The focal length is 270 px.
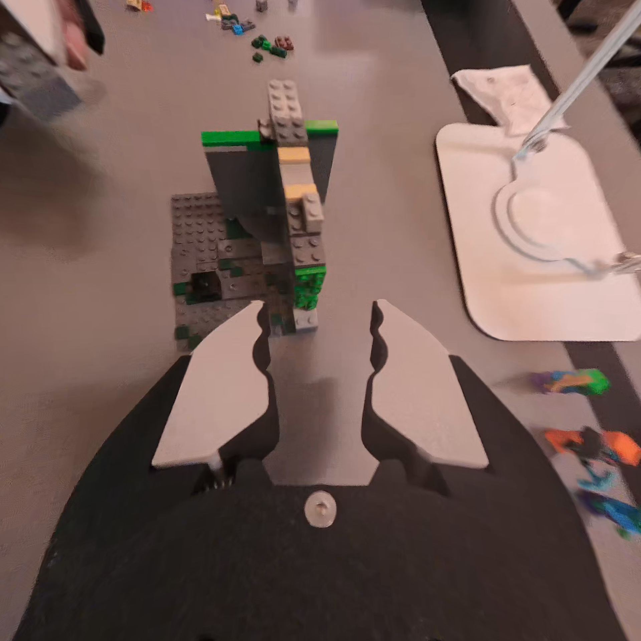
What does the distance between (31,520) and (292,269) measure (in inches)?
7.99

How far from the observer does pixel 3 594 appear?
0.141 m

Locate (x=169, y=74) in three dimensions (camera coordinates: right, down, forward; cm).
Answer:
(-14.4, -23.5, 25.7)

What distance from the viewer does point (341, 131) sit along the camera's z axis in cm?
26.3

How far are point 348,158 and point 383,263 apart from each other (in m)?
0.112

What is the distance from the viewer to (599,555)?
0.177 meters

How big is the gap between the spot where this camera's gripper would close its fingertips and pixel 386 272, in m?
0.101

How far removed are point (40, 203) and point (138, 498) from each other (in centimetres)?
26.5

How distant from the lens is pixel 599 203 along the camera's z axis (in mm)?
267

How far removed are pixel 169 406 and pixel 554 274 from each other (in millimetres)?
302

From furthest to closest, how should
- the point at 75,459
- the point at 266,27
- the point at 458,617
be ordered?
the point at 266,27 → the point at 75,459 → the point at 458,617

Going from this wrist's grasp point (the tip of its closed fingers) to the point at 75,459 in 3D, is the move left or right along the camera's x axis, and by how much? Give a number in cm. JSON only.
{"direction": "left", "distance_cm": 14.7}

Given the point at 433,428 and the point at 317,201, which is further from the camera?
the point at 317,201

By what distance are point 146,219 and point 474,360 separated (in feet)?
0.918

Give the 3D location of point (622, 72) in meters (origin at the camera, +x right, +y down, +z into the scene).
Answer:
(1.768, -1.451, 1.574)

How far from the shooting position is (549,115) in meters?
0.230

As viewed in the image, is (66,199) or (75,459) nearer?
(75,459)

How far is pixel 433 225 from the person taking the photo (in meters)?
0.242

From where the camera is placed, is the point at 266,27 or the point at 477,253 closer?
the point at 477,253

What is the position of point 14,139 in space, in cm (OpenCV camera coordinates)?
(-24.9, -14.7, 21.8)

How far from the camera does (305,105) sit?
0.267m

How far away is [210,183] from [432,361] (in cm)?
23.1

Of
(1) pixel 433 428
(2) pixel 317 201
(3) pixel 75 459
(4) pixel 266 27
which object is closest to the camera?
(1) pixel 433 428

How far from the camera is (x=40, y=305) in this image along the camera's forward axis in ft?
0.606

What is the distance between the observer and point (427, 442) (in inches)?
2.55

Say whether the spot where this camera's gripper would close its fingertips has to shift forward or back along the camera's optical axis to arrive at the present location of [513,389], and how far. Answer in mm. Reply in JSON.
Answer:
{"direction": "forward", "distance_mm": 61}

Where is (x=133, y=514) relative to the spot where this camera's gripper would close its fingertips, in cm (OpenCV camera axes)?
(-3.6, 4.6, -9.2)
